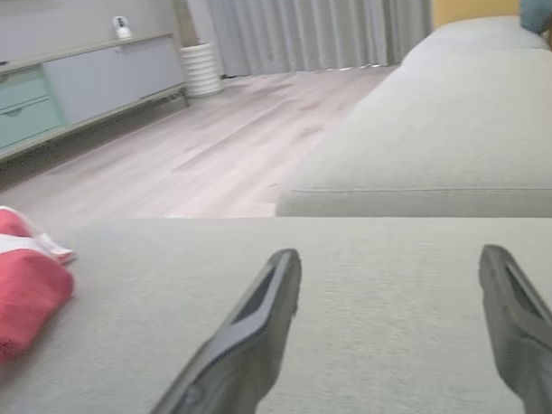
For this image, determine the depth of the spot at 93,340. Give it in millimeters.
Roughly 399 millimeters.

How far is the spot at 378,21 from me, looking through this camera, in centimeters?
It's 354.2 centimeters away.

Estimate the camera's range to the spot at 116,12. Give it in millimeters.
Around 3313 millimeters.

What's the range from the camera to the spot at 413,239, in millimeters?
Around 421 millimeters.

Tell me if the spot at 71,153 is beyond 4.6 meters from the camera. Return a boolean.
False

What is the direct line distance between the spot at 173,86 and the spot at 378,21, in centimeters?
Best guess: 164.5 centimeters.

